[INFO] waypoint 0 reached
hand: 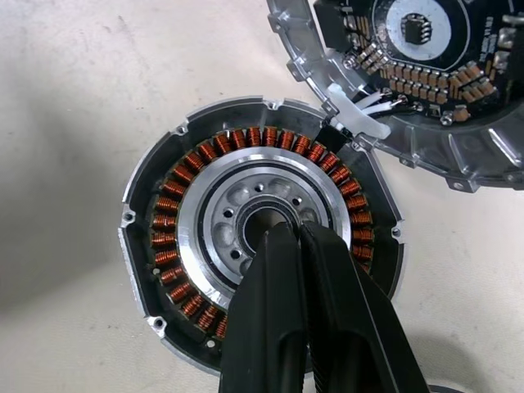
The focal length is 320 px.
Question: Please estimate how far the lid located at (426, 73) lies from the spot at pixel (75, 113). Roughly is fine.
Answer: Approximately 135 millimetres.

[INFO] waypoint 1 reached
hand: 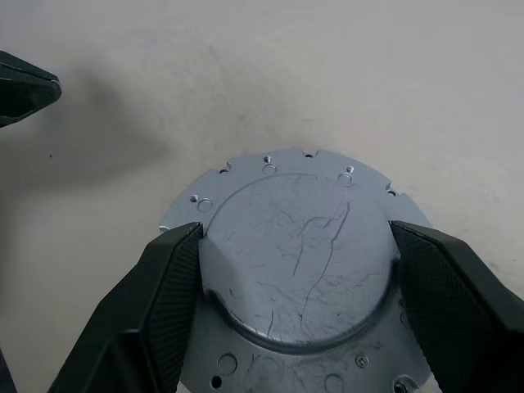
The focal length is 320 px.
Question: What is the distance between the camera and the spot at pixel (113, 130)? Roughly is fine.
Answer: The camera is 172 millimetres from the spot at pixel (113, 130).

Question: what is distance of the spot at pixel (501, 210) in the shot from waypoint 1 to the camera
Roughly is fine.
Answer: It's roughly 141 millimetres from the lens.

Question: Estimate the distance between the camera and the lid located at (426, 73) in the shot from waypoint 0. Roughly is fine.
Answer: Its depth is about 82 millimetres.

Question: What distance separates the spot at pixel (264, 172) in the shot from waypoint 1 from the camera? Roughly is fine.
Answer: That's 111 millimetres.

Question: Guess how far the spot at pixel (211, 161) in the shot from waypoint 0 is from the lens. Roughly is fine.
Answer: About 119 millimetres.

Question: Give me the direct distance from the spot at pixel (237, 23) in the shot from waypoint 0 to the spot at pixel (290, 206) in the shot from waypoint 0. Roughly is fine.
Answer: Just about 104 millimetres.

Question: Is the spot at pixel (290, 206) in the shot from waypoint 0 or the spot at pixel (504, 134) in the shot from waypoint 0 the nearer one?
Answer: It's the spot at pixel (504, 134) in the shot from waypoint 0.

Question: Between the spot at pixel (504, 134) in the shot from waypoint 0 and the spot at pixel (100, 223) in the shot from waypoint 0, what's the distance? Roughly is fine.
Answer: Around 134 millimetres, point to point.

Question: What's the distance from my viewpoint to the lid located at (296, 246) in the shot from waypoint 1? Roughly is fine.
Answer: That's 92 millimetres.

